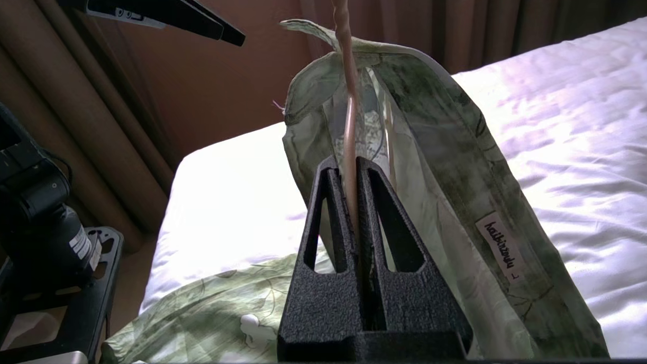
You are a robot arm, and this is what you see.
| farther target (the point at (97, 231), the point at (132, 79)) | the point at (132, 79) |
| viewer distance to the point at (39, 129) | 1.050m |
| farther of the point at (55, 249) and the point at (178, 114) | the point at (178, 114) |
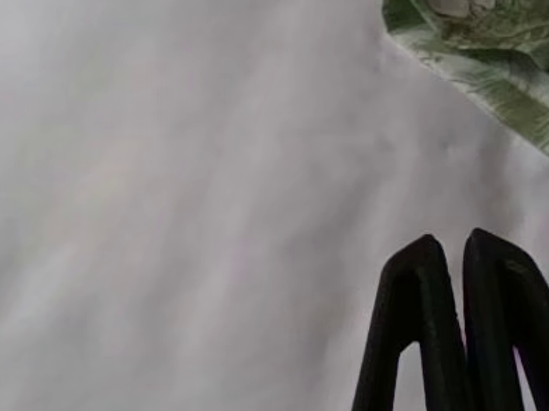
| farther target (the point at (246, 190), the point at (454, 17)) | the point at (454, 17) |
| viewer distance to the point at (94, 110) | 0.418m |
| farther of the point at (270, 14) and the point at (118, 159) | the point at (270, 14) |
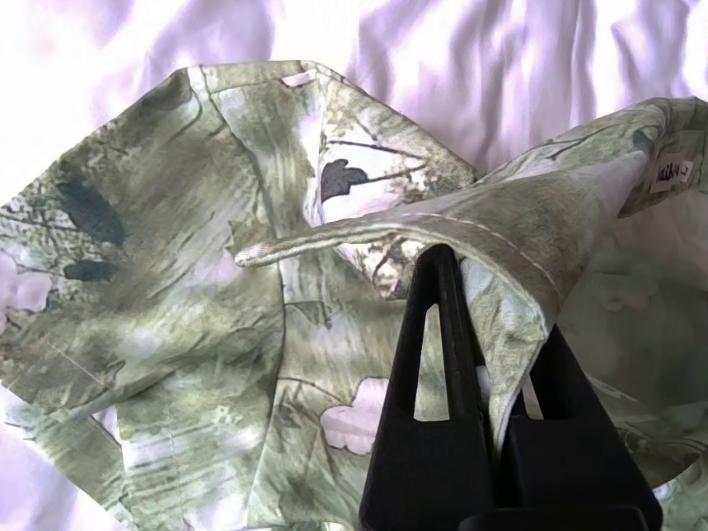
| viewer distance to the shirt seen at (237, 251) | 0.257m |
